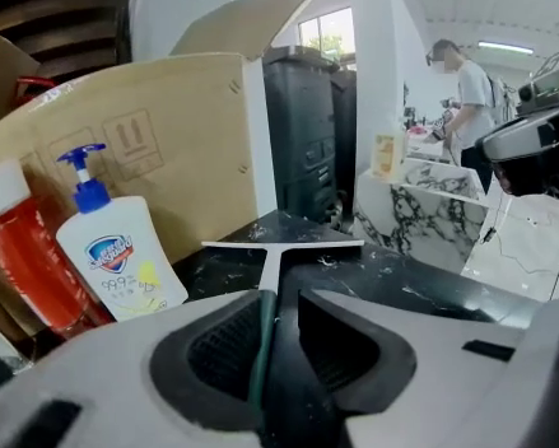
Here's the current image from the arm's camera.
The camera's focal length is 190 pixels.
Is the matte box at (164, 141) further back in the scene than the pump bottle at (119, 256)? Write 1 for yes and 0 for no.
1
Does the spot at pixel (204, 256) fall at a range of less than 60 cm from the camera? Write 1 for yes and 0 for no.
1
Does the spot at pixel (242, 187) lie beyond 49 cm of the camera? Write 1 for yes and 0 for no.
0
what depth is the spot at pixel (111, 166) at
About 15.7 cm.
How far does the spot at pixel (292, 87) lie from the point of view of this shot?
About 68.7 cm.
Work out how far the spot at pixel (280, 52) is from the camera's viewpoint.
About 58.7 cm.
